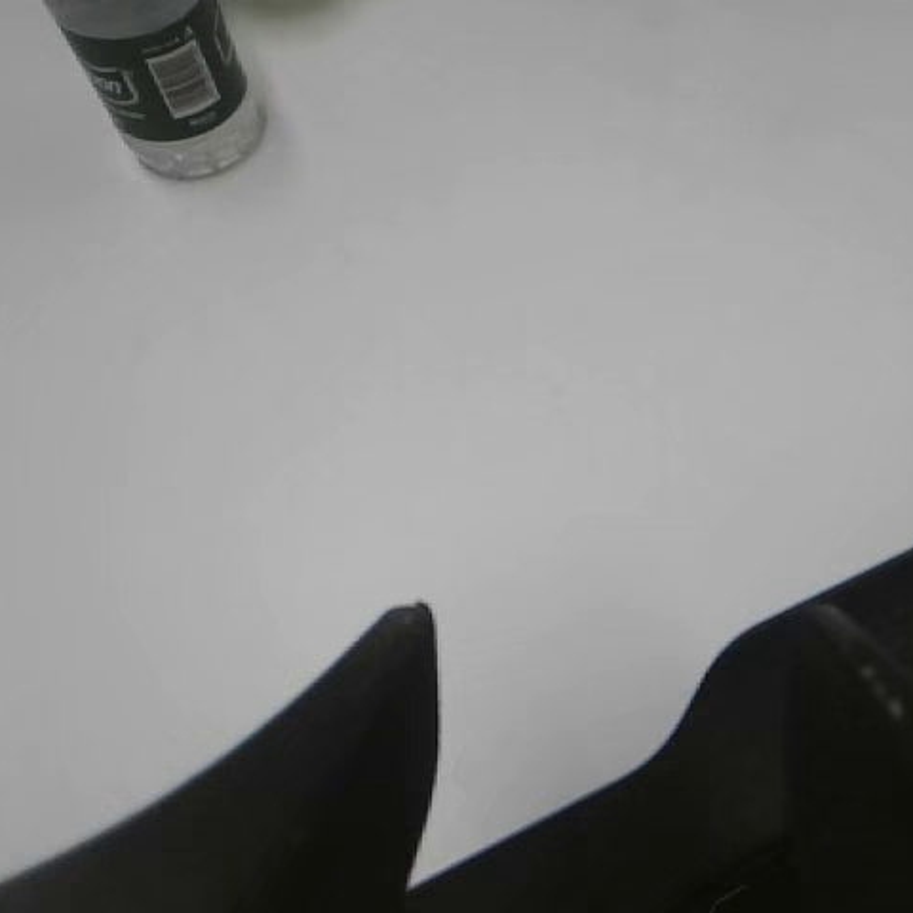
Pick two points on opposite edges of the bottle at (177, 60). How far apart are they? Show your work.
Physical size ≈ 5.6 cm
Edges: (104, 102), (227, 33)
Size in pixels = √((227 − 104)² + (102 − 33)²) = 141 px
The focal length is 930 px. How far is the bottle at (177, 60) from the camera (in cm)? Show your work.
Distance from the camera = focal length × physical size / size in pixels = 930 × 5.6 / 141 = 36.9 cm
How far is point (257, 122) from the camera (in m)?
0.421
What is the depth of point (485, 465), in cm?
35.6
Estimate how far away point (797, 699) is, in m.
0.110
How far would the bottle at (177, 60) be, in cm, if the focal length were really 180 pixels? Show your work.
Distance from the camera = focal length × physical size / size in pixels = 180 × 5.6 / 141 = 7.1 cm
